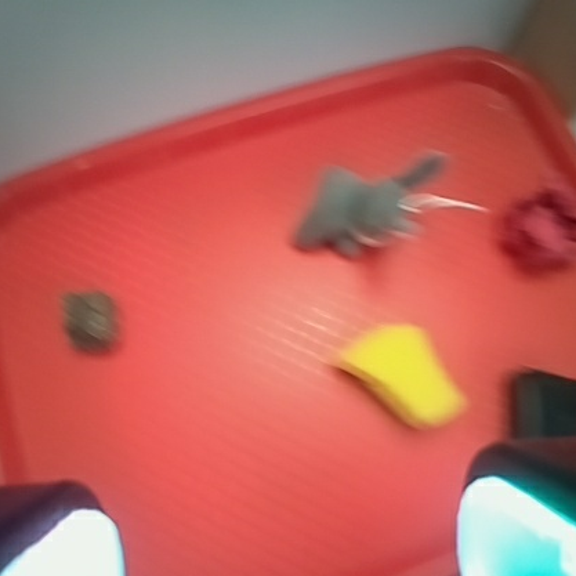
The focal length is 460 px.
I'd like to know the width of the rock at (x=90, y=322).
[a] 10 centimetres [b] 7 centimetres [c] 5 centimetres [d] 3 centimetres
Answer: d
